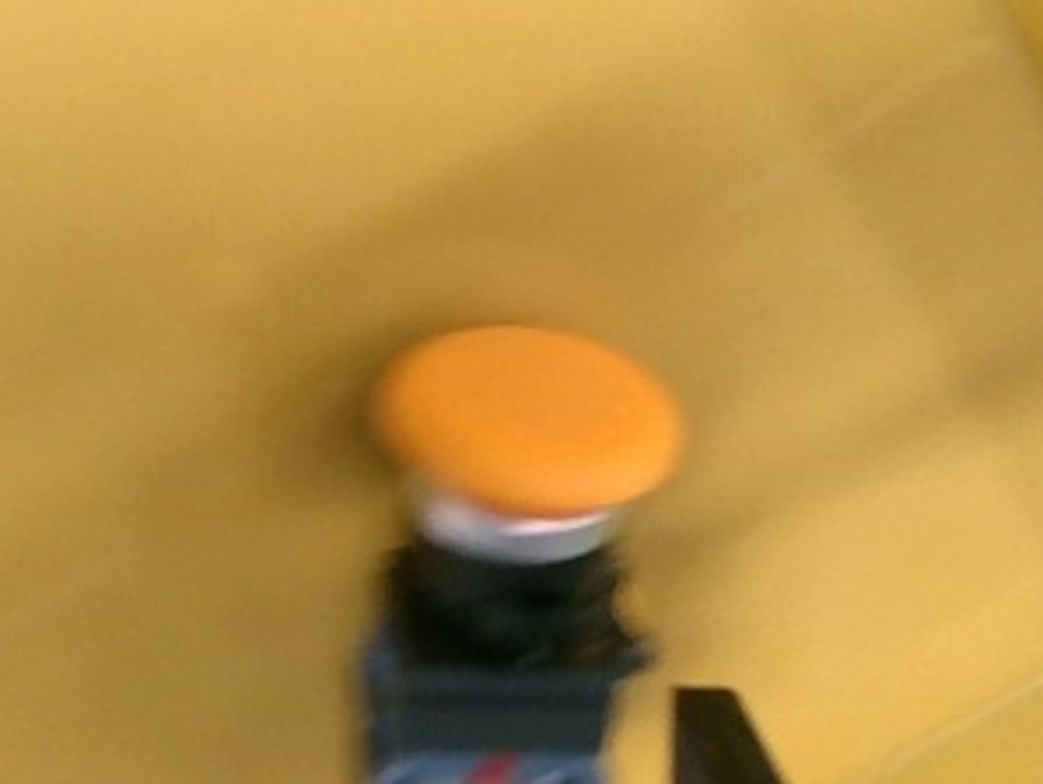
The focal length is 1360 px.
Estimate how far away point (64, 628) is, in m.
0.21
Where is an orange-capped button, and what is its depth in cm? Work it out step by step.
Pixel: (530, 421)
Edges: (376, 421), (680, 421)
Span in the image = 680 - 376 = 304 px
Real span: about 4.0 cm
Distance from the camera = focal length * real span / span in the image = 1360 * 4.0 / 304 = 17.9 cm
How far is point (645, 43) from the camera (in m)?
0.18
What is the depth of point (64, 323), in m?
0.19
